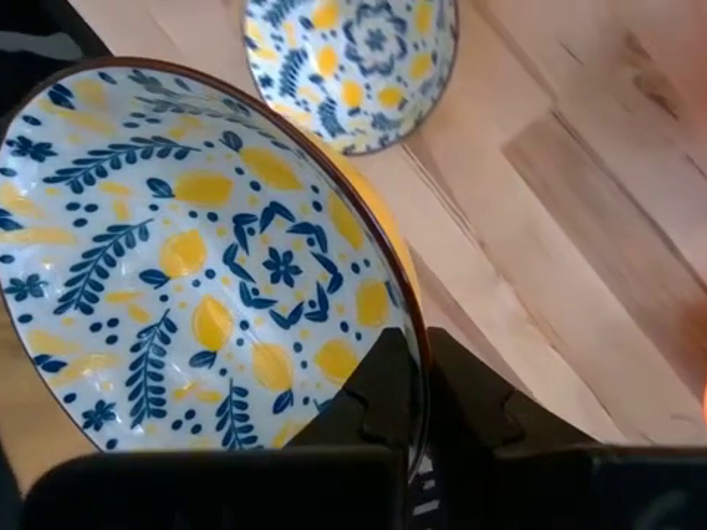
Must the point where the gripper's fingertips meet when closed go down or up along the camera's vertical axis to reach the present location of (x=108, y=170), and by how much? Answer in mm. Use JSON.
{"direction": "up", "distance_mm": 48}

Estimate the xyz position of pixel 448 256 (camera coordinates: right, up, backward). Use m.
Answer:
(0.067, 0.006, -0.331)

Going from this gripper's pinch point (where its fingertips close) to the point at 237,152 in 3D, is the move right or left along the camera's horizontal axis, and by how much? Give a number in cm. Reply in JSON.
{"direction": "left", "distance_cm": 4.9}

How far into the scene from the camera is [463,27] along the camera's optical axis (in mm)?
273

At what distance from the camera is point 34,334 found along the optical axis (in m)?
0.15

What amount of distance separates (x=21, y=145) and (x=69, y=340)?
0.06m

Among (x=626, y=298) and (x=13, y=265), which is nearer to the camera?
(x=13, y=265)

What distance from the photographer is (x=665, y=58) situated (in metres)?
0.24

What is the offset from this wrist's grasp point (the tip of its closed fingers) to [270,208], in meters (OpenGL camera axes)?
(-0.041, 0.037, -0.041)

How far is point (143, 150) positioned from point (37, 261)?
0.05 meters

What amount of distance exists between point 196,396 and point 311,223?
2.94 inches

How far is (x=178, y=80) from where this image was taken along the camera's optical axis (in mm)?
106

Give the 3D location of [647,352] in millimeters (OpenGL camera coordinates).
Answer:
(190, -57, -298)

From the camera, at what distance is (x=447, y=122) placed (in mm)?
297

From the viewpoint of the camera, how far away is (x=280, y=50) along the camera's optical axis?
28.4 centimetres

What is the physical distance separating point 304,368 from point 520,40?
220 mm

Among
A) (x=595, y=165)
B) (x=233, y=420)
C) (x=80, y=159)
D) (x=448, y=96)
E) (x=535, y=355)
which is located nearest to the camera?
(x=80, y=159)

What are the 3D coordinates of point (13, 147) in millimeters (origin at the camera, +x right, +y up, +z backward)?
(-92, 32, -133)

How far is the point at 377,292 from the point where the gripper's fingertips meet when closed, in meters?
0.03

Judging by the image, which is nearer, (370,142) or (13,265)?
(13,265)

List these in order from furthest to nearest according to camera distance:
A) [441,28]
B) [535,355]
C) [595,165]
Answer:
[535,355] → [595,165] → [441,28]

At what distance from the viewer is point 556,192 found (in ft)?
0.93

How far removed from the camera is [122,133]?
0.14 m

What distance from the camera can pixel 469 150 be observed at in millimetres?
297

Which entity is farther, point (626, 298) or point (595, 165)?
point (626, 298)

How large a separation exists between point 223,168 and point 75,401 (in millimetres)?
91
